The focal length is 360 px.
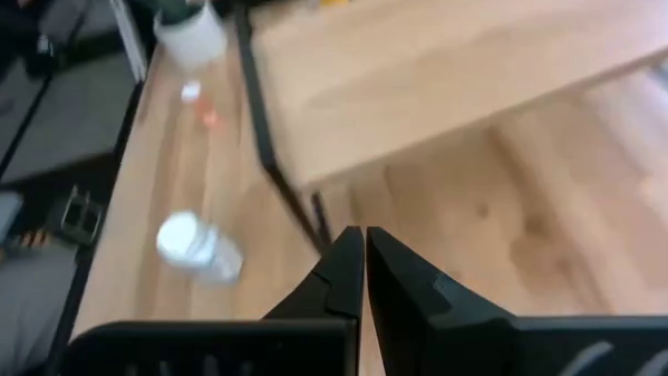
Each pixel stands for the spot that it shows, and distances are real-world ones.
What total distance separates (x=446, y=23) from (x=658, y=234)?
0.752ft

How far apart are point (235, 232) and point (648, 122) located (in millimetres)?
379

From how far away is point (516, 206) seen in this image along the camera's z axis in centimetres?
29.7

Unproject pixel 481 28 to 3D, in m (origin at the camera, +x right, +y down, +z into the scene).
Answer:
(0.083, -0.089, 0.201)

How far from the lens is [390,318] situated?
0.078 metres

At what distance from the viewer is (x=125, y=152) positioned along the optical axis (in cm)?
42.9

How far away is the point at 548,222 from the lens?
28.6cm

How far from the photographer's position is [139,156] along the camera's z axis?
41.9 cm

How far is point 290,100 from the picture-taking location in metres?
0.208

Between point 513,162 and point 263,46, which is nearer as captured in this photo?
point 263,46

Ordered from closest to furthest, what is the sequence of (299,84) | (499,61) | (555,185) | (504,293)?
1. (499,61)
2. (299,84)
3. (504,293)
4. (555,185)

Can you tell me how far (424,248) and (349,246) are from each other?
8.85 inches

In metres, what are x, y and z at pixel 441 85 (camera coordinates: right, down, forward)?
(0.057, -0.054, 0.190)

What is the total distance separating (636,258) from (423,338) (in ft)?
0.965

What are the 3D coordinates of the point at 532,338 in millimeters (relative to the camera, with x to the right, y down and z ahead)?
(19, 15, 34)

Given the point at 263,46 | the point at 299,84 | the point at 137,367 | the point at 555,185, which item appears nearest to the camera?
the point at 137,367

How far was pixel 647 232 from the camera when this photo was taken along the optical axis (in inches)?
10.62

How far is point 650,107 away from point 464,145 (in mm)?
160

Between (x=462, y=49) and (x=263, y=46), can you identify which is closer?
(x=462, y=49)

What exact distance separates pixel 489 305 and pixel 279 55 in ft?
0.669

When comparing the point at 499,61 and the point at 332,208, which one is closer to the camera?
the point at 499,61

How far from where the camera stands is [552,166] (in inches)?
12.02

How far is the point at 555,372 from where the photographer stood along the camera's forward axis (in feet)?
0.118
